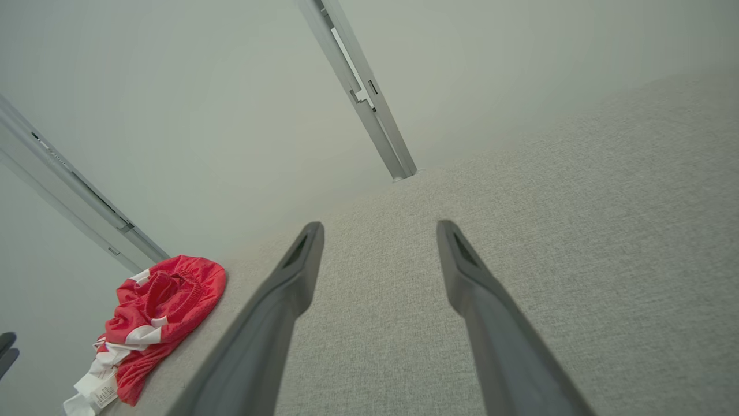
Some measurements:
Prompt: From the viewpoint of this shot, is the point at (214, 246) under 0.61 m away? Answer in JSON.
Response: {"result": false}

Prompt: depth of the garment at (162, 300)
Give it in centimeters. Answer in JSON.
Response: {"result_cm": 44.4}

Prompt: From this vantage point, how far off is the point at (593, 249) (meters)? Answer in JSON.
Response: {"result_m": 0.218}

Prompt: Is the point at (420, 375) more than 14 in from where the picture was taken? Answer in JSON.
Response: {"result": false}

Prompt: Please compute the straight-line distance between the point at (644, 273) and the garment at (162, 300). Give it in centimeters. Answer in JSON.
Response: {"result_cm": 58.2}

